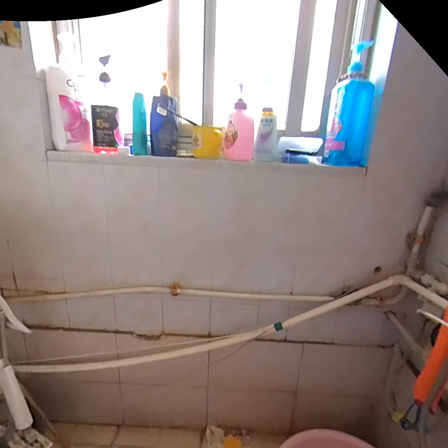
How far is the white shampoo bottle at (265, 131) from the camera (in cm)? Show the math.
Edges: (268, 107), (264, 161)
Real size ≈ 14.7 cm
Size in pixels = sqrt((268 - 264)^2 + (161 - 107)^2) = 54 px
Focal length ≈ 270 px
Distance = focal length * real size / size in pixels = 270 * 14.7 / 54 = 73.5 cm
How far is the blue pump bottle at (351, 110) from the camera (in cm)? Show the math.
Edges: (361, 41), (340, 166)
Real size ≈ 32.2 cm
Size in pixels = sqrt((361 - 340)^2 + (166 - 41)^2) = 127 px
Distance = focal length * real size / size in pixels = 270 * 32.2 / 127 = 68.5 cm
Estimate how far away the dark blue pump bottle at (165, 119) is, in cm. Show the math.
Edges: (166, 70), (163, 157)
Real size ≈ 23.3 cm
Size in pixels = sqrt((166 - 163)^2 + (157 - 70)^2) = 87 px
Distance = focal length * real size / size in pixels = 270 * 23.3 / 87 = 72.3 cm
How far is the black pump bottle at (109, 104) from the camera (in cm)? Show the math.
Edges: (102, 55), (109, 153)
Real size ≈ 26.1 cm
Size in pixels = sqrt((109 - 102)^2 + (153 - 55)^2) = 98 px
Distance = focal length * real size / size in pixels = 270 * 26.1 / 98 = 71.9 cm
